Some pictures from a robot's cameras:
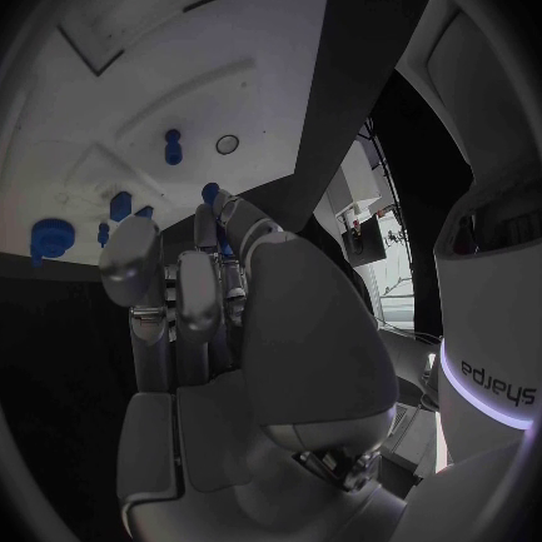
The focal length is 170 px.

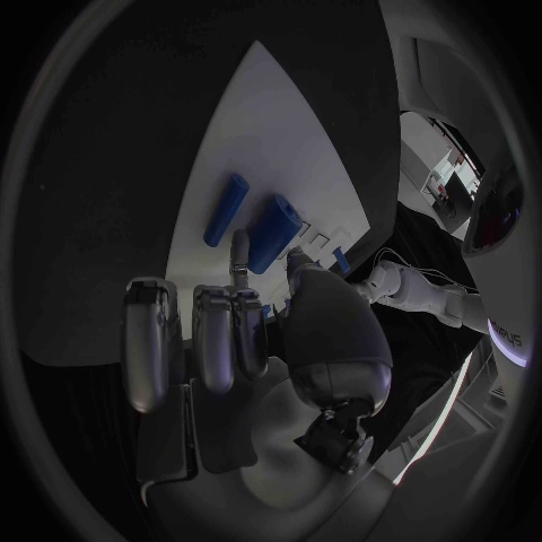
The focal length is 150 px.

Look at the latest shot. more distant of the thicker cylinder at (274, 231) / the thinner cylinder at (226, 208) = the thicker cylinder
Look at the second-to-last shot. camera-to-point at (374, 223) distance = 148.0 cm
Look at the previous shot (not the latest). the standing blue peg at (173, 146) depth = 9.9 cm
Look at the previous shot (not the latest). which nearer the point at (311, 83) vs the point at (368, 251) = the point at (311, 83)
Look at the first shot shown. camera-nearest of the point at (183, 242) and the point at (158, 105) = the point at (158, 105)
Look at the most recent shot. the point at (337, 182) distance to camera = 14.8 cm
